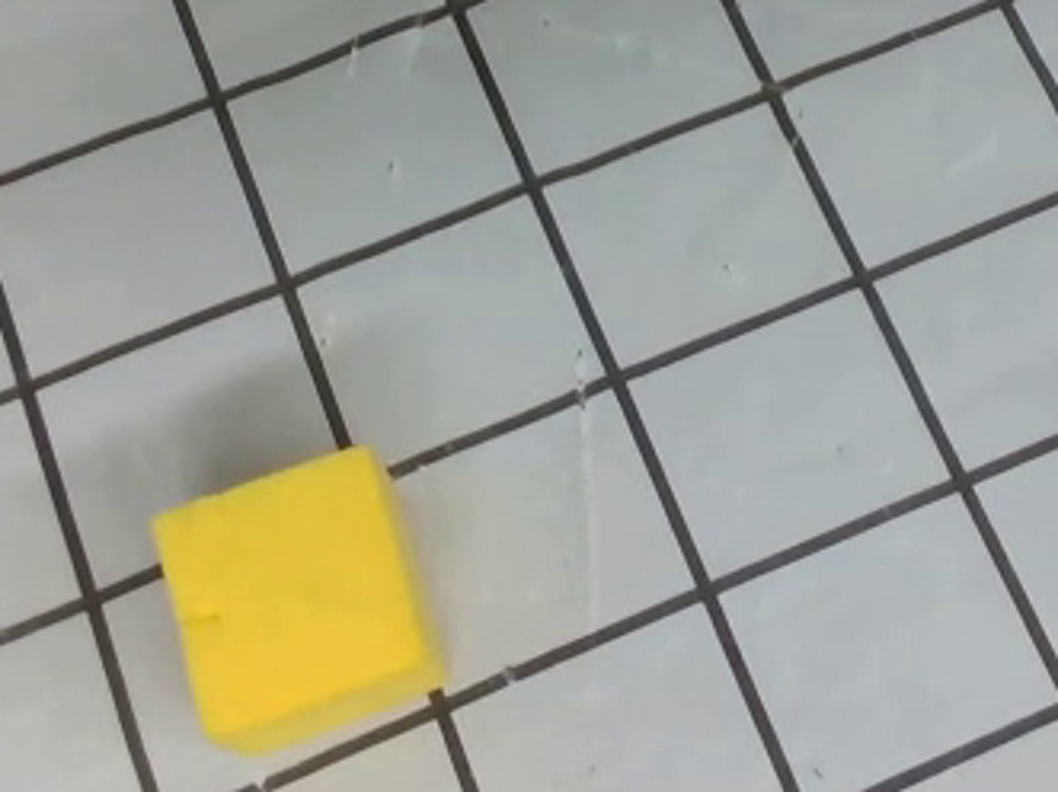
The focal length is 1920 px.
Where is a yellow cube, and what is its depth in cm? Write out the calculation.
Location: (289, 566)
Edge pixels: (183, 637), (413, 571)
Size in the image = sqrt((413 - 183)^2 + (637 - 571)^2) = 239 px
Physical size: about 3.7 cm
Depth = focal length * physical size / size in the image = 1920 * 3.7 / 239 = 29.7 cm
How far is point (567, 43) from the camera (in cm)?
37.7
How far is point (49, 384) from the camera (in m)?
0.35
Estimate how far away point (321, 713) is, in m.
0.30
